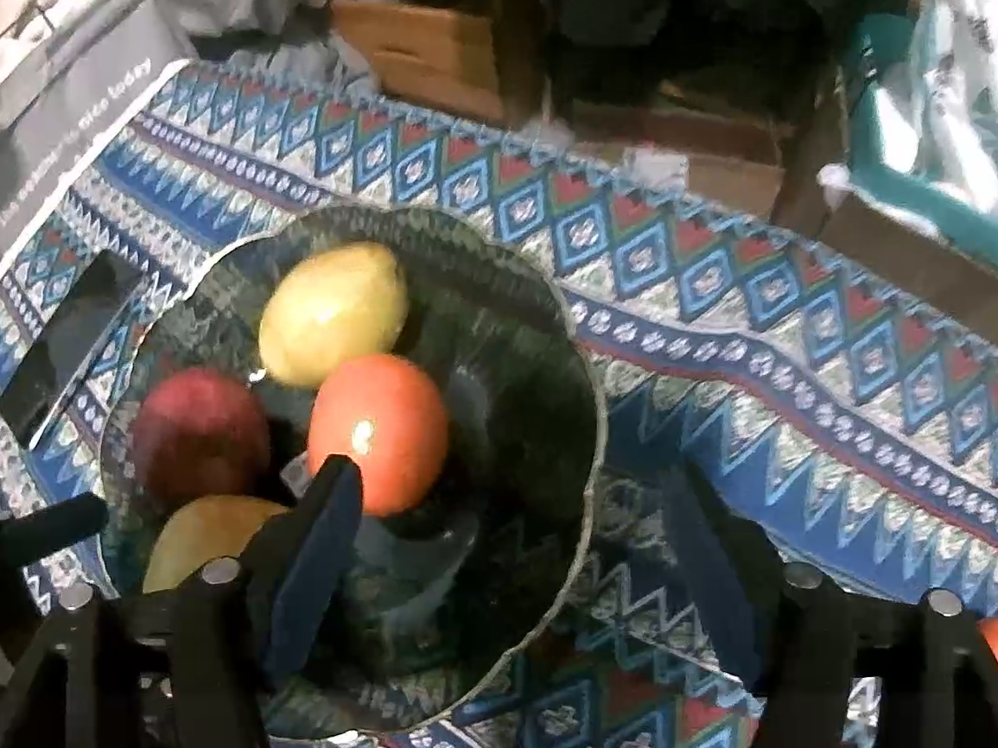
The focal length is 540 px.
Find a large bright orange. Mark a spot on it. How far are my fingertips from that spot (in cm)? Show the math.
Where the fingertips would meet: at (514, 479), depth ≈ 12.9 cm
Large bright orange: at (381, 415), depth ≈ 18.7 cm
Ahead = object depth − fingertip depth = 18.7 − 12.9 = 5.8 cm
Right of the fingertips ≈ -4.7 cm
Down from the fingertips ≈ -0.7 cm
Straight-line distance = √(ahead² + right² + down²) = √(5.8² + (-4.7)² + (-0.7)²) = 7.5 cm
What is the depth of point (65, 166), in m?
0.370
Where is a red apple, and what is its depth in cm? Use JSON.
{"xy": [198, 438], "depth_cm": 19.7}
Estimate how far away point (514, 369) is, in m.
0.228
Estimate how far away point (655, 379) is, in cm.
23.2
